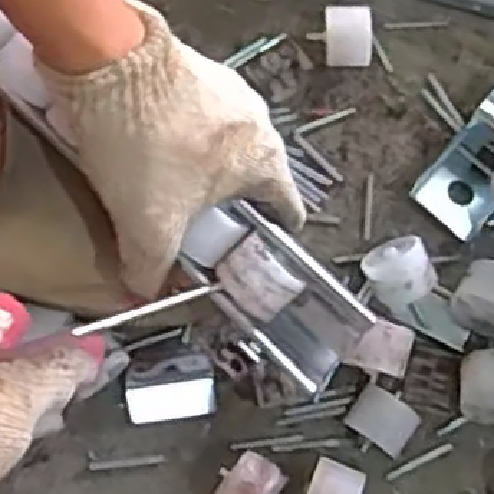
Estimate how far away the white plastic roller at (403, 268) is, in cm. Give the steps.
Edge pixels: (385, 242), (415, 300)
Actual span ≈ 3.6 cm
Apparent span = √((415 - 385)² + (300 - 242)²) = 65 px
Focal length ≈ 960 px
Distance from the camera = focal length × actual span / apparent span = 960 × 3.6 / 65 = 53.2 cm
